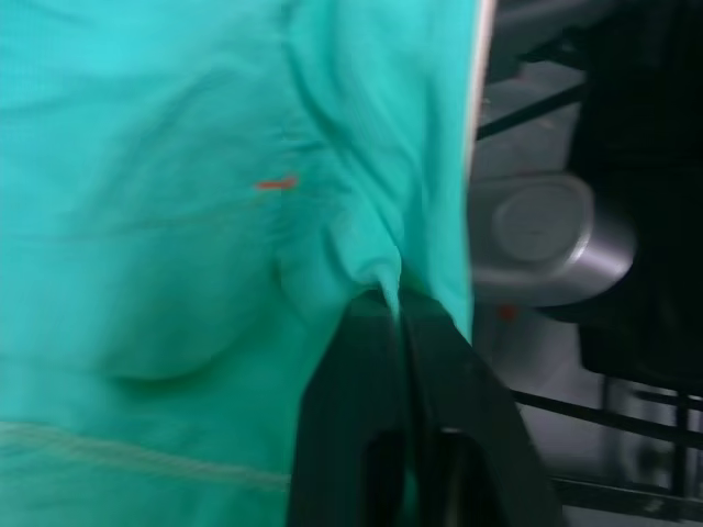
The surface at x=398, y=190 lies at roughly 0.09 m from the camera.
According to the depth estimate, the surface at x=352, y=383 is 0.06 m from the camera.
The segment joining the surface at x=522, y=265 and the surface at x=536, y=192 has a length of 0.05 m.
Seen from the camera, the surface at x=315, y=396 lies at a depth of 0.06 m.
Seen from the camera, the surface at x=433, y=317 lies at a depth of 0.08 m.
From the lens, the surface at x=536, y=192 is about 0.30 m away.
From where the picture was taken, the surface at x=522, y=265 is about 0.29 m away.
